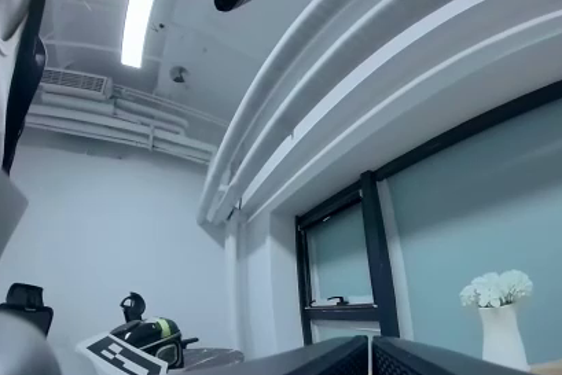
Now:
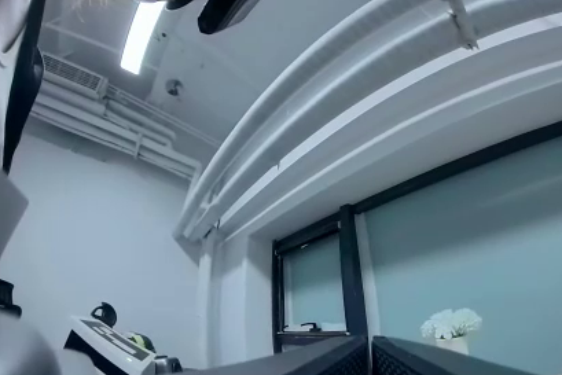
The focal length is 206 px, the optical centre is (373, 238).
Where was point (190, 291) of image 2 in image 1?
[218, 274]
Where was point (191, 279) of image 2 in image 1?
[218, 261]
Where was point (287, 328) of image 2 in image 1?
[315, 303]
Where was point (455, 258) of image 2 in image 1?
[489, 222]
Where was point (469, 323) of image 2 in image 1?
[520, 287]
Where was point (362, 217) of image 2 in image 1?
[384, 184]
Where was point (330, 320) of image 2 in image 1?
[357, 293]
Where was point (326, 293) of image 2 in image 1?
[352, 265]
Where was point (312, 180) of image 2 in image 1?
[329, 148]
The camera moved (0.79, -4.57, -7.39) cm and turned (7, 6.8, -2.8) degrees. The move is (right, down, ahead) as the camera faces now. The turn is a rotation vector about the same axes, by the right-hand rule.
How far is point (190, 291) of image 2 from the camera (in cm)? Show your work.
In image 1: (218, 274)
Lens distortion: too large to triangulate
Depth by eye ~ 180.1 cm
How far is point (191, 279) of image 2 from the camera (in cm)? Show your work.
In image 1: (218, 261)
Lens distortion: too large to triangulate
Depth by eye ~ 185.7 cm
